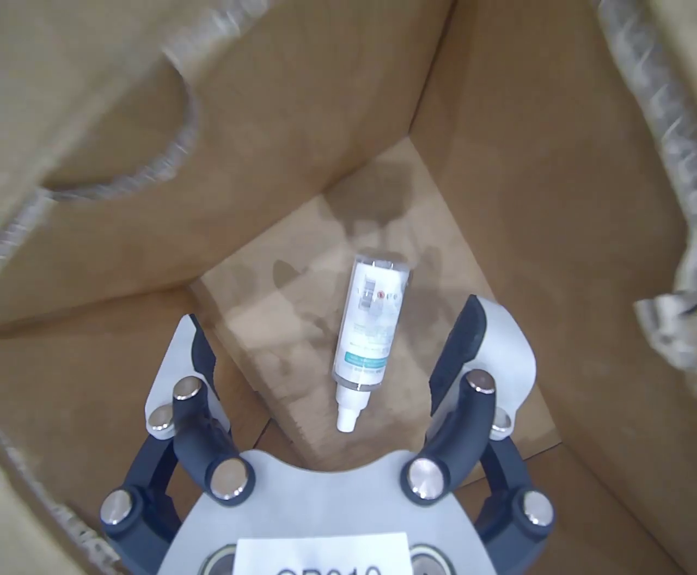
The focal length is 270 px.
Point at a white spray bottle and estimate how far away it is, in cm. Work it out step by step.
Location: (369, 321)
Endpoints: (337, 340), (390, 351)
Size in pixels = sqrt((390 - 337)**2 + (351 - 340)**2) = 54 px
Real size ~ 4.0 cm
Depth = focal length * real size / size in pixels = 270 * 4.0 / 54 = 20.0 cm
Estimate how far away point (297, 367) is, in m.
0.242
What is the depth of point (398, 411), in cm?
23.8
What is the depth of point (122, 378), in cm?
15.1
